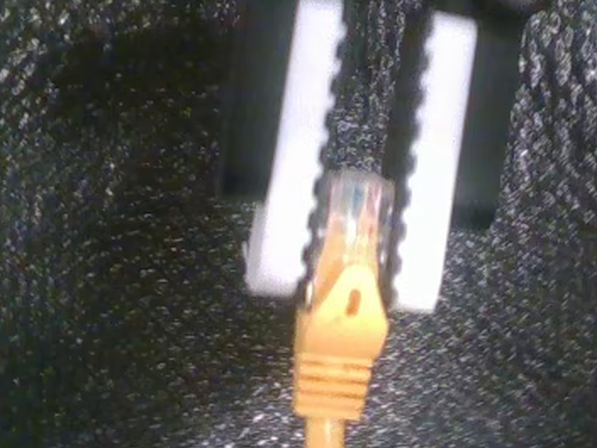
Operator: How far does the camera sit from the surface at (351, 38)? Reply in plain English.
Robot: In this image, the depth of the surface at (351, 38) is roughly 46.8 centimeters.
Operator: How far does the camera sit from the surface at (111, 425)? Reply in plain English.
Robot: In this image, the depth of the surface at (111, 425) is roughly 45.6 centimeters.
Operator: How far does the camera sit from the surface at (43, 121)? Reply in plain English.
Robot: In this image, the depth of the surface at (43, 121) is roughly 45.9 centimeters.
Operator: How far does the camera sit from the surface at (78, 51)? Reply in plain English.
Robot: In this image, the depth of the surface at (78, 51) is roughly 46.2 centimeters.
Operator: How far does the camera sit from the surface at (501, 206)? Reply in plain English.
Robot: In this image, the depth of the surface at (501, 206) is roughly 47.3 centimeters.
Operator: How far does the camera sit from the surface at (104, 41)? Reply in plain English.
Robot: In this image, the depth of the surface at (104, 41) is roughly 46.2 centimeters.
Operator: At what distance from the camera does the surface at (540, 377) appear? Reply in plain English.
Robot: The estimated depth of the surface at (540, 377) from the camera is 47.1 centimeters.
